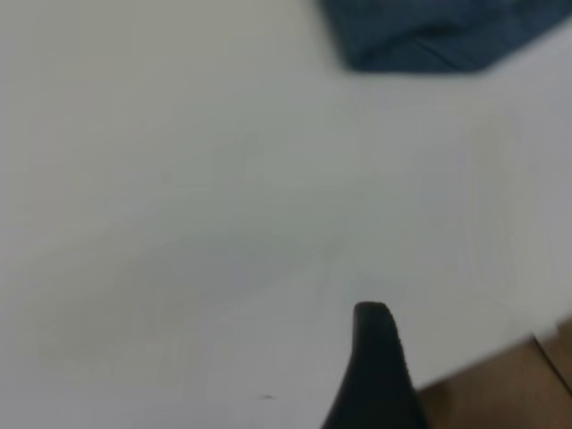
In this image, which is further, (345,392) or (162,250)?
(162,250)

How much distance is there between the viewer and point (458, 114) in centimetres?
49.1

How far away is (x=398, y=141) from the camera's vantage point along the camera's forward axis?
0.477 m

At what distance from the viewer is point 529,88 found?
0.505 m

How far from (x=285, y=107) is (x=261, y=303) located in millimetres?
177

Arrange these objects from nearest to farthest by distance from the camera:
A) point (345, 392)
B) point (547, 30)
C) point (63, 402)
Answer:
point (345, 392) → point (63, 402) → point (547, 30)

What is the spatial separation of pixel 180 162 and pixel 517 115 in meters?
0.300

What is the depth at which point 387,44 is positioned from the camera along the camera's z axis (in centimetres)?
48.7

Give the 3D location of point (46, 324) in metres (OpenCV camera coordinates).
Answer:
(-0.176, 0.074, 0.397)

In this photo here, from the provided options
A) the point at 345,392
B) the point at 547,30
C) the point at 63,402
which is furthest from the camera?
the point at 547,30

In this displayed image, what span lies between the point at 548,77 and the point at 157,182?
14.41 inches

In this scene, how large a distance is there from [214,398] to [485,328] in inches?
8.32

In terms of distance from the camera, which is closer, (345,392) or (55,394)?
(345,392)

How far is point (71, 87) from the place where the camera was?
0.475 meters

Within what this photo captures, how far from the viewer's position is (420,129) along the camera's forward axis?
0.483 metres

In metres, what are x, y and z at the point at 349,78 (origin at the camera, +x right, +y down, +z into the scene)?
(0.053, -0.130, 0.498)

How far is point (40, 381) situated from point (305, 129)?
0.282 meters

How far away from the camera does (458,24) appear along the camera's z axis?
1.630 feet

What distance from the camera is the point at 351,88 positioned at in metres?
0.494

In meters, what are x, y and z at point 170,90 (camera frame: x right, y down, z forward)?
(-0.106, -0.115, 0.482)

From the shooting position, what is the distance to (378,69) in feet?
1.630

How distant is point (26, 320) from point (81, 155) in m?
0.138

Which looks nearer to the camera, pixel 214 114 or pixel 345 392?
pixel 345 392
